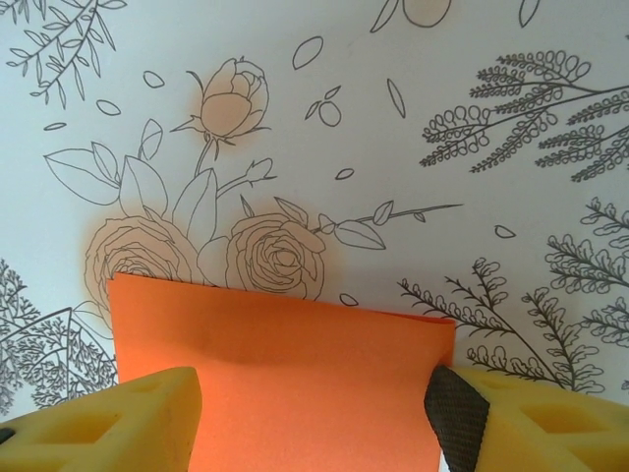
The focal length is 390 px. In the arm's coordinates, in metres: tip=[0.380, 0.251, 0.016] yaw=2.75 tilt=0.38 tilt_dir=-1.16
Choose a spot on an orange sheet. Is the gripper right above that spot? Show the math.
Orange sheet: at (313, 385)
Going straight down, the gripper lands at: (327, 371)
Error right in the picture ≈ -0.003 m
Error up in the picture ≈ -0.005 m
Picture right, in the arm's axes = (cos(yaw), sin(yaw)) = (cos(2.75), sin(2.75)) = (-0.924, 0.382)
Picture up, in the arm's axes = (-sin(yaw), cos(yaw)) = (-0.382, -0.924)
Move = error right · picture right + error up · picture up = -0.003 · (-0.924, 0.382) + (-0.005) · (-0.382, -0.924) = (0.005, 0.003) m
Target = tip + move = (0.380, 0.251) + (0.005, 0.003) = (0.385, 0.254) m
Length of the move = √(0.005² + 0.003²) = 0.006 m
Lined up (within 0.02 m)? 0.006 < 0.02, so yes
